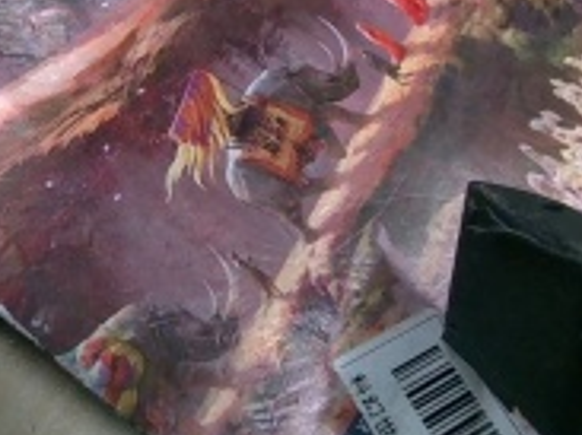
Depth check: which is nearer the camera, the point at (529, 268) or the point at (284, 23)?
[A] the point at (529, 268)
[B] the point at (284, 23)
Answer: A
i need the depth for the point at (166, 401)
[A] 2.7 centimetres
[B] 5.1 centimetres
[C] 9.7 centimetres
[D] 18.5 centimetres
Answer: C
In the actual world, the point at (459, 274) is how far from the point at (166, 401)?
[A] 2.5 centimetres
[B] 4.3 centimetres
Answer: B
